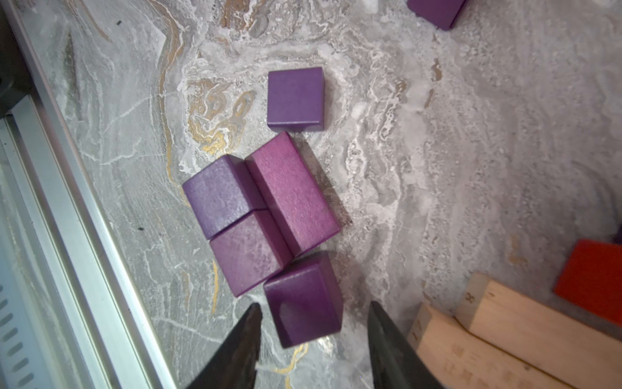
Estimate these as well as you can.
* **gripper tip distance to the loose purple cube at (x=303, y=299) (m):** 0.007
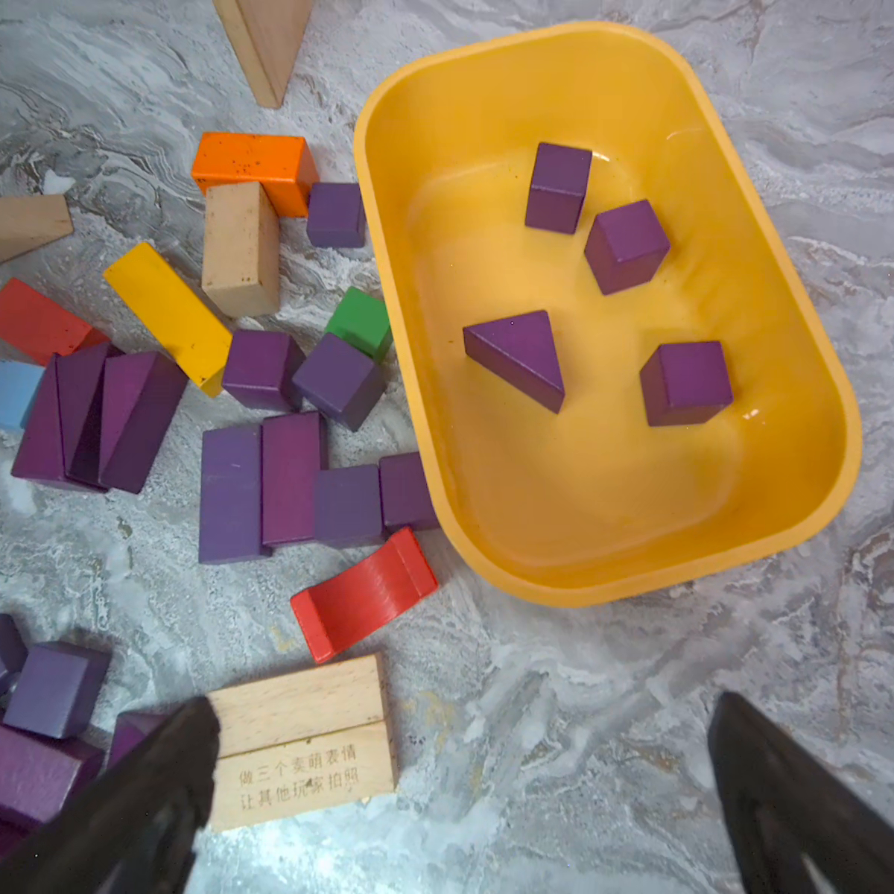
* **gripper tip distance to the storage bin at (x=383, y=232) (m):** 0.184
